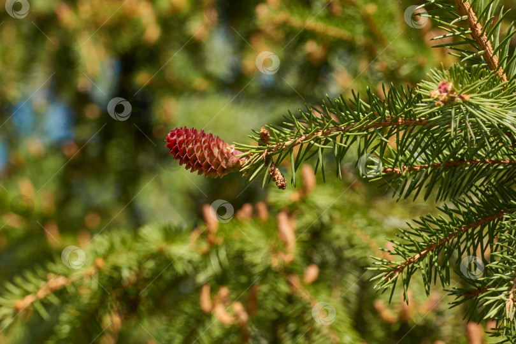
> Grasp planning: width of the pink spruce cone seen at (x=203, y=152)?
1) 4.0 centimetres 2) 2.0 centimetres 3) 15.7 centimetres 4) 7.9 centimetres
2) 2.0 centimetres
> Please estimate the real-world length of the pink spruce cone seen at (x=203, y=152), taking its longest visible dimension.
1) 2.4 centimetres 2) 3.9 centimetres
2) 3.9 centimetres
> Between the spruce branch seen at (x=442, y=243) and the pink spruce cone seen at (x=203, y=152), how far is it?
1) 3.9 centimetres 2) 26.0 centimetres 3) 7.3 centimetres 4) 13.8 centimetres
4) 13.8 centimetres
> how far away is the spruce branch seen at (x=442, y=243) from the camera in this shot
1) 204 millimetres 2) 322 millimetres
2) 322 millimetres
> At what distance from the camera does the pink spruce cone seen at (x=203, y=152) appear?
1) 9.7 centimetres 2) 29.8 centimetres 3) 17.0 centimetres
2) 29.8 centimetres
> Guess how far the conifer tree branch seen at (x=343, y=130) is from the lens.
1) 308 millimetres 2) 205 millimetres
1) 308 millimetres
